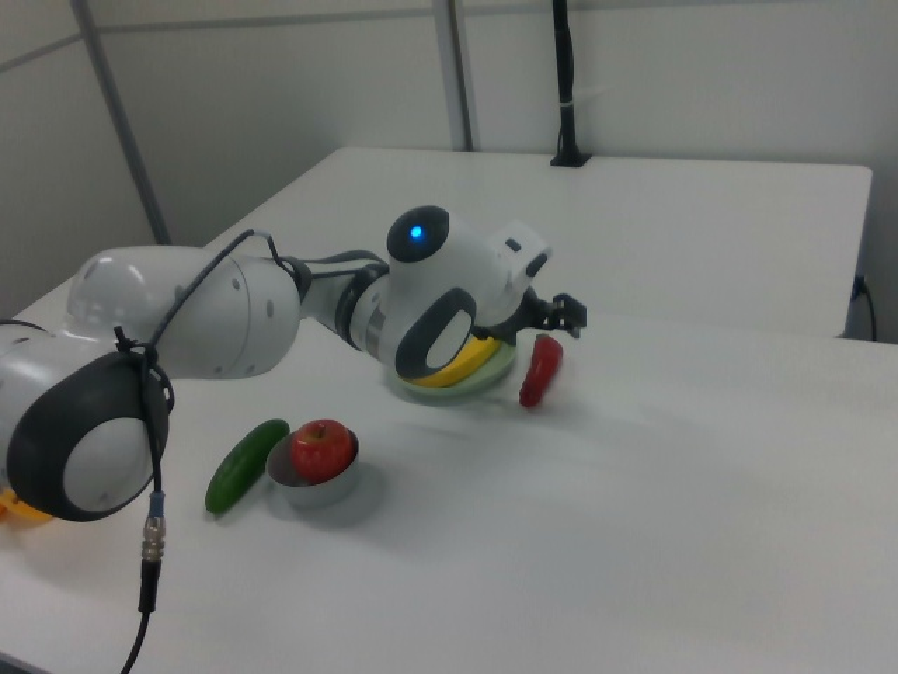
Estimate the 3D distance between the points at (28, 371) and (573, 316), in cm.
64.0
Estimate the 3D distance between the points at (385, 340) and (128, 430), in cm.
35.0
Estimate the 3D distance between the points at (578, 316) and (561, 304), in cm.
4.8
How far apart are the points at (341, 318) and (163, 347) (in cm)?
30.0
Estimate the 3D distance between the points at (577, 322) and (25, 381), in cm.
65.7
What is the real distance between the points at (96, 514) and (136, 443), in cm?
5.9
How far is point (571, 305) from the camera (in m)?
1.048
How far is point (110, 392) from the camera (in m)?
0.567
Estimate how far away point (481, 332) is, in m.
1.112
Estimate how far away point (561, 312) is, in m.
1.028
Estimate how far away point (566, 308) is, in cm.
103.3
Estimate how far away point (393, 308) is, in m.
0.872
